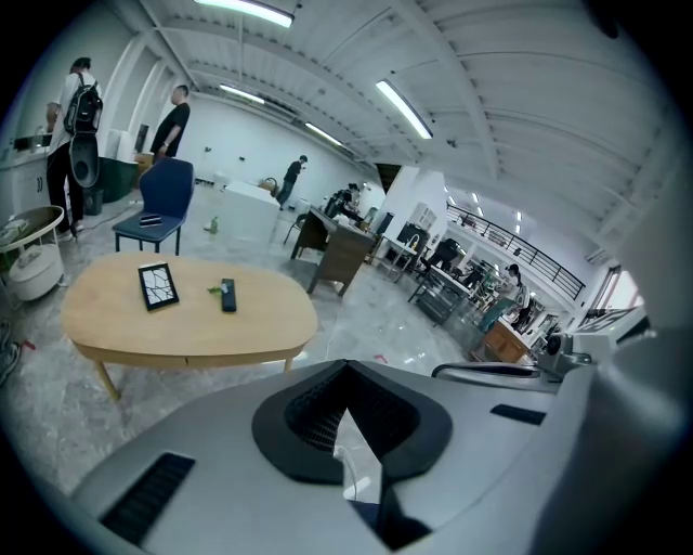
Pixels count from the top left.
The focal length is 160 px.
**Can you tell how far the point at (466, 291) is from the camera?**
216.2 cm

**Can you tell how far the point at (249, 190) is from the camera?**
206.3 cm

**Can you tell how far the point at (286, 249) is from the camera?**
236.9 cm

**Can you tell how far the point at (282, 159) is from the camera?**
426.3 cm

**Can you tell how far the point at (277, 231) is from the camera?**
288.6 cm

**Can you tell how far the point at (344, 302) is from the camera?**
182.4 cm

